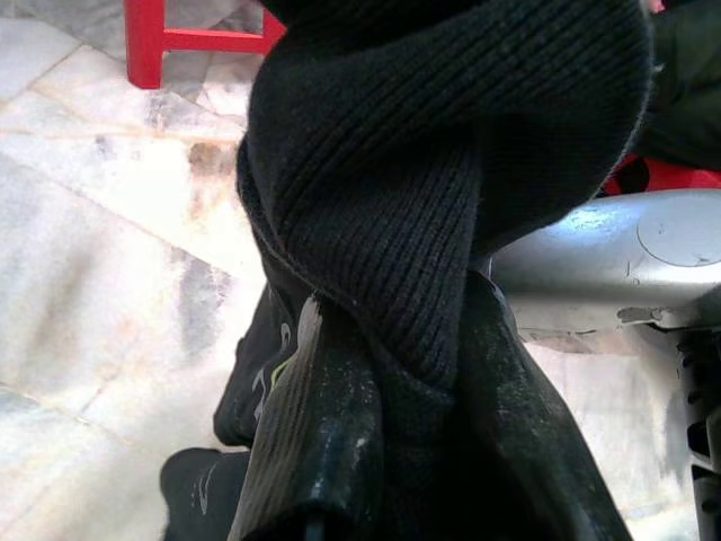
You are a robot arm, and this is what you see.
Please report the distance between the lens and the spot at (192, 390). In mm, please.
727 mm
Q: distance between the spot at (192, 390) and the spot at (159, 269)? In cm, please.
22.2 cm
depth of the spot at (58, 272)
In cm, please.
72.5 cm
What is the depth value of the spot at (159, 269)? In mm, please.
794 mm
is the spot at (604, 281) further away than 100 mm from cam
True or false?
true
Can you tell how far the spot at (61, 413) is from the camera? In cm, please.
64.9 cm
